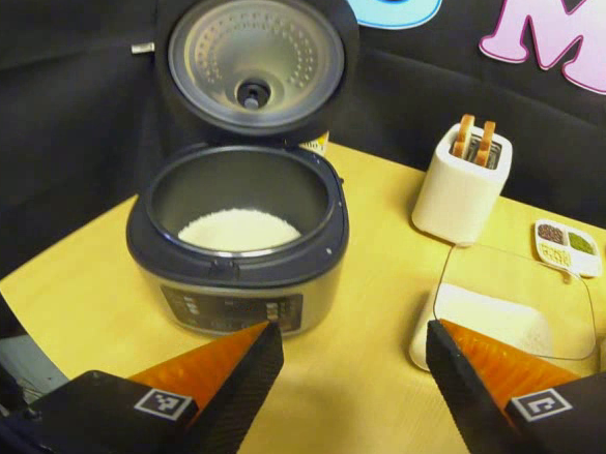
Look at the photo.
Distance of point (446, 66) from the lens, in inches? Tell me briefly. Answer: The depth of point (446, 66) is 22.1 in.
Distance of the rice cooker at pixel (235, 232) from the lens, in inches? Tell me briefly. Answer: The depth of the rice cooker at pixel (235, 232) is 16.7 in.
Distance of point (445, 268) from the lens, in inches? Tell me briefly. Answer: The depth of point (445, 268) is 18.4 in.
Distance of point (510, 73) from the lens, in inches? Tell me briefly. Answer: The depth of point (510, 73) is 19.9 in.
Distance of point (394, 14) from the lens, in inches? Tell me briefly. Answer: The depth of point (394, 14) is 21.4 in.
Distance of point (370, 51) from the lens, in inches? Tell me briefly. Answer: The depth of point (370, 51) is 24.2 in.
